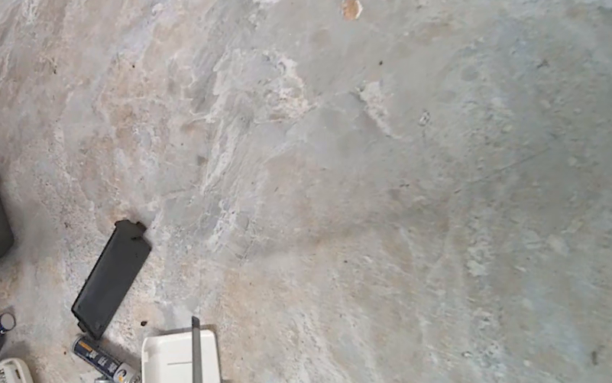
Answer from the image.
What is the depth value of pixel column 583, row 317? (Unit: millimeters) 178 mm
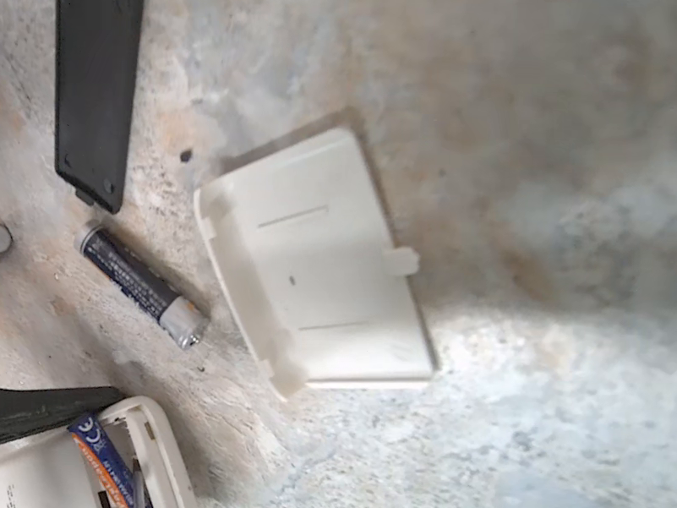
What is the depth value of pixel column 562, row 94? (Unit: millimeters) 94 mm
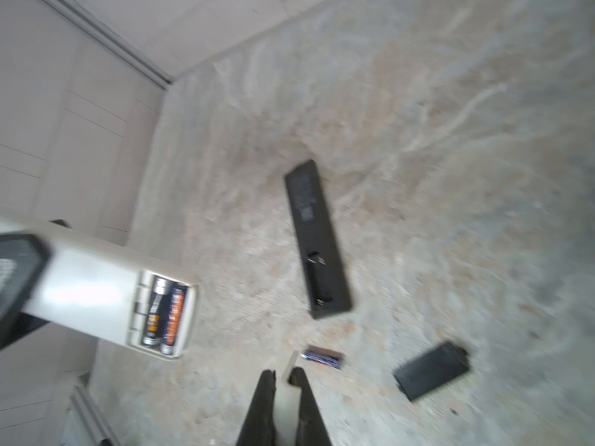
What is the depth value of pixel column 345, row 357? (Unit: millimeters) 251 mm
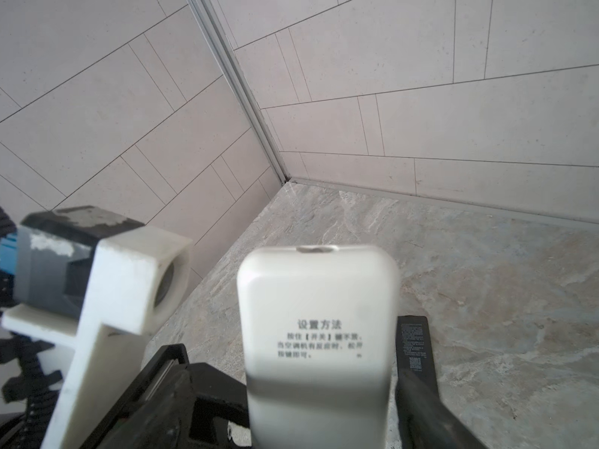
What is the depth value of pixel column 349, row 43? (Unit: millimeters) 449 mm
